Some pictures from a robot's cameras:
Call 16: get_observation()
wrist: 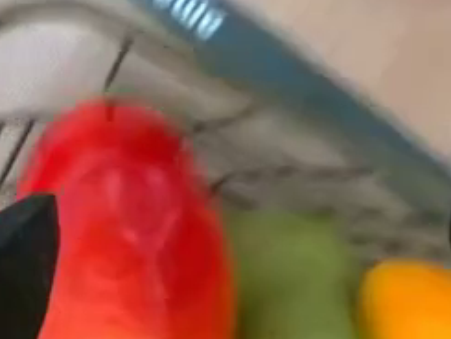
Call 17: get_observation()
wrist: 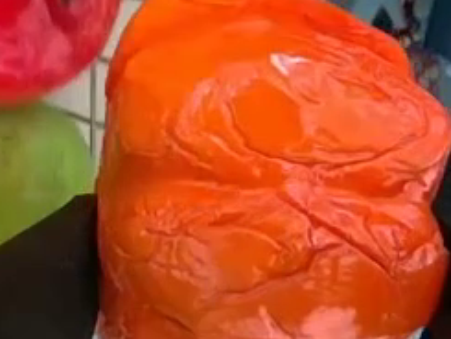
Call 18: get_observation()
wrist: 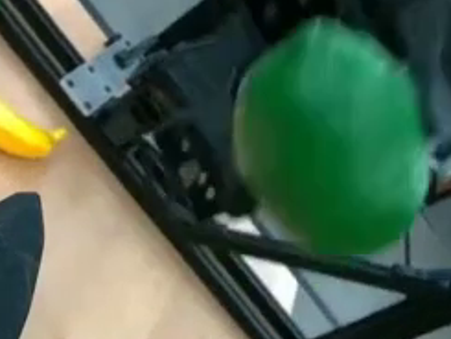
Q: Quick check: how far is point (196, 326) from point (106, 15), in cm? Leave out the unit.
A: 202.1
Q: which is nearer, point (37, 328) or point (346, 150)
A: point (346, 150)
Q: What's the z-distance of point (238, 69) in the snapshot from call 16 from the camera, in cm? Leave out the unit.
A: 23.6
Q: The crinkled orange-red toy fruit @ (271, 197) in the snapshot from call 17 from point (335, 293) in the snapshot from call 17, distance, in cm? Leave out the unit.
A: 1.6
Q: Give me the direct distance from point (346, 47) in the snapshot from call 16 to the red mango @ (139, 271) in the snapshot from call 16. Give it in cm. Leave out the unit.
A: 14.0
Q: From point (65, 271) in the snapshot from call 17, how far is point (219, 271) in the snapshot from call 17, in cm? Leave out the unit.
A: 2.1
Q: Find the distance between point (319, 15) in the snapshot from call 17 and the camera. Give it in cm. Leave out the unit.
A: 9.5
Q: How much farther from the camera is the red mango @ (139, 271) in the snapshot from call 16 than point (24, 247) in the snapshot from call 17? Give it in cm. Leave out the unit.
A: 6.5
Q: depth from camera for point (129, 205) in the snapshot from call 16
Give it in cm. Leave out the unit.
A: 14.8
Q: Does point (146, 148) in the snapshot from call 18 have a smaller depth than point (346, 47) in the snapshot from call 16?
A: No.
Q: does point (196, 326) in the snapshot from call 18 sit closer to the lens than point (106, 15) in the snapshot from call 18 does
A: Yes.
